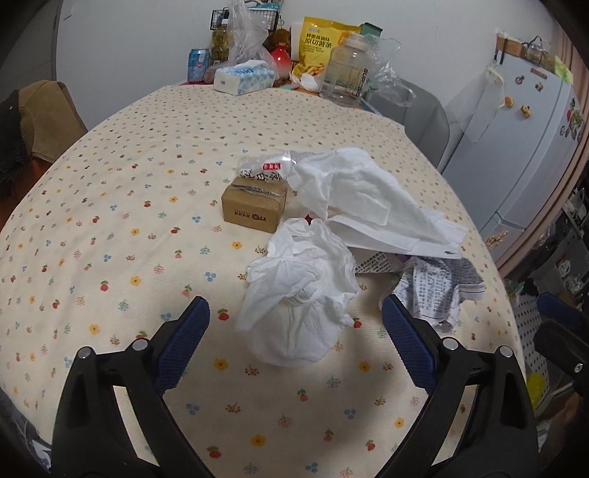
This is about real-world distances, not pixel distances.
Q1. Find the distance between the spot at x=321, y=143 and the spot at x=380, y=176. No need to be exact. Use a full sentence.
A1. As the crow flies, the spot at x=321, y=143 to the spot at x=380, y=176 is 23 centimetres.

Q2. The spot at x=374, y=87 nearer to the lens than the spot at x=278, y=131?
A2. no

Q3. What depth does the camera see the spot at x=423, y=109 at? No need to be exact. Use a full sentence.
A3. From where the picture was taken, the spot at x=423, y=109 is about 83 centimetres away.

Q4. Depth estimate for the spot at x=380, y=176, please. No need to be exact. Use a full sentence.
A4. Seen from the camera, the spot at x=380, y=176 lies at a depth of 12 centimetres.

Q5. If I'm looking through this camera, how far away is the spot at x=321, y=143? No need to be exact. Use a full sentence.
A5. Relative to the camera, the spot at x=321, y=143 sits at a depth of 32 centimetres.

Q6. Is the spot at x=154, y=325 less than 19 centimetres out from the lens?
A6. yes

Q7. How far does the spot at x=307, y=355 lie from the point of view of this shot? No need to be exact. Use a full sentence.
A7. In camera coordinates, the spot at x=307, y=355 has a depth of 11 centimetres.

